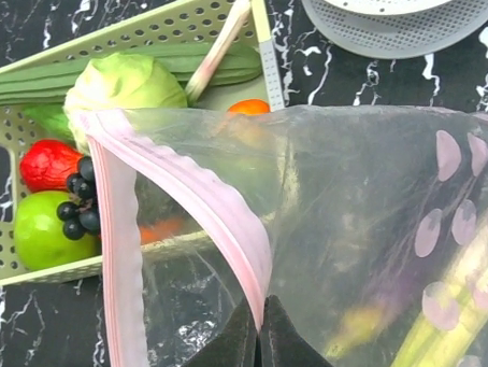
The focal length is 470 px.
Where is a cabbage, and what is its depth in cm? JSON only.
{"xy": [126, 85], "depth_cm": 35.5}
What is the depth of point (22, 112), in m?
0.485
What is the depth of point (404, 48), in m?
0.412
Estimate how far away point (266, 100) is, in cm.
44.0
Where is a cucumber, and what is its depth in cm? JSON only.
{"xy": [45, 80], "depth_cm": 42.3}
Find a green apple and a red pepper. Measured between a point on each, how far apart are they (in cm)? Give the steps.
Green apple: pixel (40, 230), depth ≈ 40.2 cm
Red pepper: pixel (47, 164), depth ≈ 44.7 cm
Difference in the image plane ≈ 6.7 cm
Depth difference = 44.7 − 40.2 = 4.5 cm
Straight-line distance = √(difference in the image plane² + depth difference²) = √(6.7² + 4.5²) = 8.1 cm
